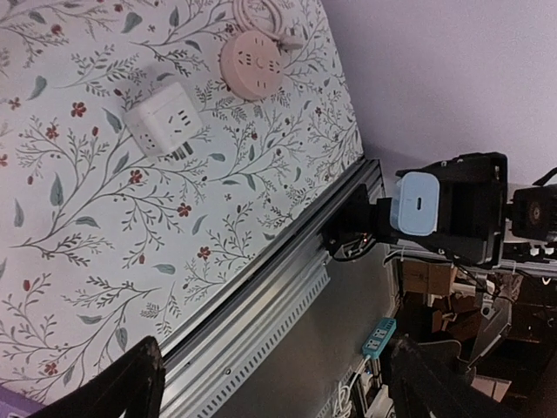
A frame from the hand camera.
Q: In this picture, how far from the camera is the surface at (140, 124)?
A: Somewhere near 257 mm.
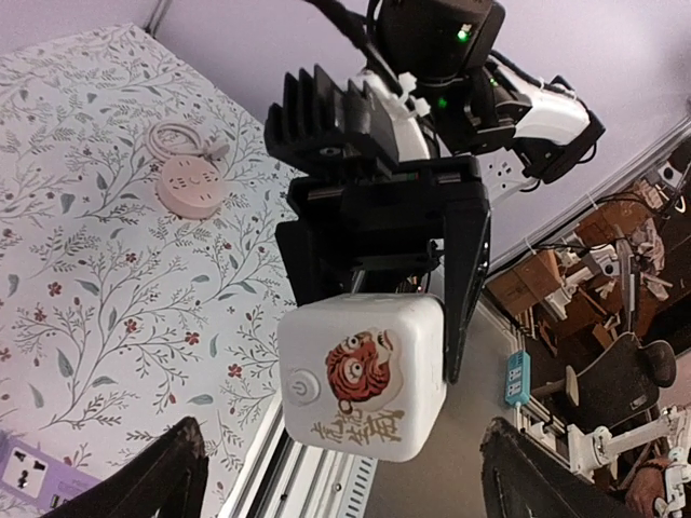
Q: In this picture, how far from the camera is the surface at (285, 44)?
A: Somewhere near 681 mm.
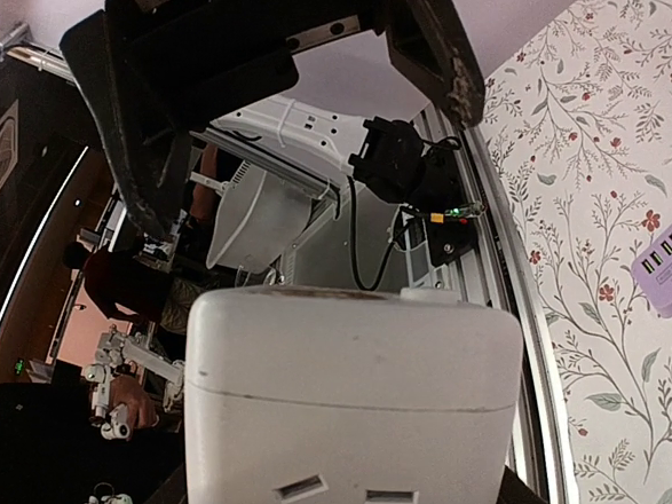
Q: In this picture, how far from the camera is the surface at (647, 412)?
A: Somewhere near 216 mm.
